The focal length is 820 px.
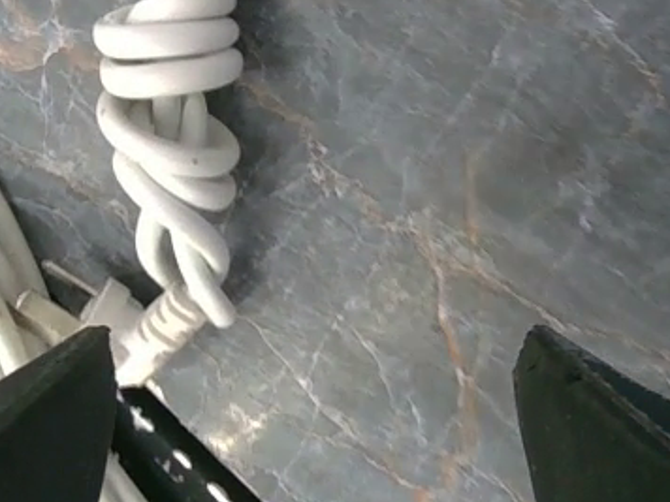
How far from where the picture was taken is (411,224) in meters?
0.20

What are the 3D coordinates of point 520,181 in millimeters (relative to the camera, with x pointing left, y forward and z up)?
(-41, 183, 16)

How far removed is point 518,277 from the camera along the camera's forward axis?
0.19m

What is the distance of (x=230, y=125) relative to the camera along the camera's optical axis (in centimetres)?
19.9

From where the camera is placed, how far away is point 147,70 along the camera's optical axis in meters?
0.17

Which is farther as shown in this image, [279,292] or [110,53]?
[279,292]

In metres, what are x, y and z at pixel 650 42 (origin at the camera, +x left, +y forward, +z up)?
(-0.064, 0.165, 0.042)

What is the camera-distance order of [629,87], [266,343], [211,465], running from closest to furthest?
[629,87], [266,343], [211,465]

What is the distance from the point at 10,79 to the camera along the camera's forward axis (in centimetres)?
21.2

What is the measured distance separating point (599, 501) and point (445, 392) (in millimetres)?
104

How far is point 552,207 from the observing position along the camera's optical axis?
0.601ft

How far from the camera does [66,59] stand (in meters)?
0.20

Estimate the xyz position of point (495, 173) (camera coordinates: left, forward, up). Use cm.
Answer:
(-3.6, 18.4, 1.7)

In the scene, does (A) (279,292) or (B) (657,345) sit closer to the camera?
(B) (657,345)

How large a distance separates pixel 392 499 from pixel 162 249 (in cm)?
9.5

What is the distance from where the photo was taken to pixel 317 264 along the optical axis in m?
0.21

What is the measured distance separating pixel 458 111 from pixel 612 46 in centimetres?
3.5

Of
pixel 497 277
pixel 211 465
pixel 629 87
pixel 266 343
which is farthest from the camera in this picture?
pixel 211 465

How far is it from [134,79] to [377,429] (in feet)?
0.37

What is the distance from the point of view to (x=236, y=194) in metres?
0.21

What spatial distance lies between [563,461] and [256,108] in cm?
11.2

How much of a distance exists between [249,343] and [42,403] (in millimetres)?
115

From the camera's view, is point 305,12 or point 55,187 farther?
point 55,187
